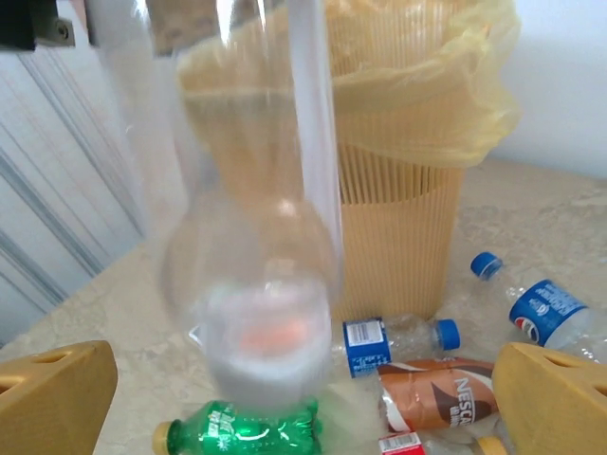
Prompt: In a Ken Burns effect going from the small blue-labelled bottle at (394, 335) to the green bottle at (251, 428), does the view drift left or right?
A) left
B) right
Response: A

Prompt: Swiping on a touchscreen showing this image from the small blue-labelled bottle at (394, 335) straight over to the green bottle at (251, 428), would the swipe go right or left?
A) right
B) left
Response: B

